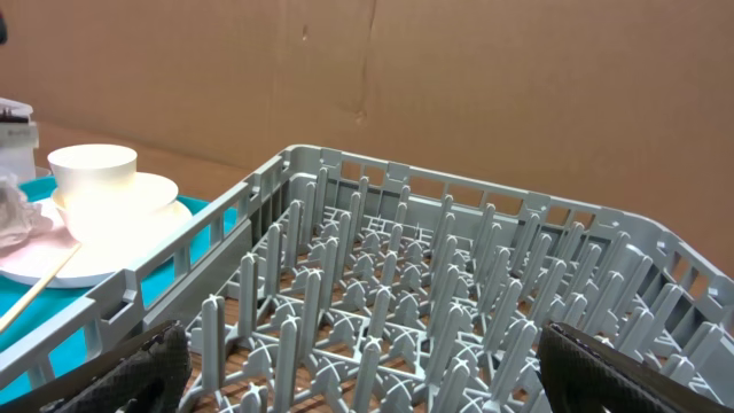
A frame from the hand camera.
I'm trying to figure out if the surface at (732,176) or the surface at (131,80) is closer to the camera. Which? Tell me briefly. Closer: the surface at (732,176)
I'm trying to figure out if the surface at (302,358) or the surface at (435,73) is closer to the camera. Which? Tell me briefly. Closer: the surface at (302,358)
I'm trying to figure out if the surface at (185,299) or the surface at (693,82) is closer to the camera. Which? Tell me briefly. Closer: the surface at (185,299)
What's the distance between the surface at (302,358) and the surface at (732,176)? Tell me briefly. Somewhere around 592 mm.
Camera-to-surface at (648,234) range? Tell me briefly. Somewhere near 445 mm.
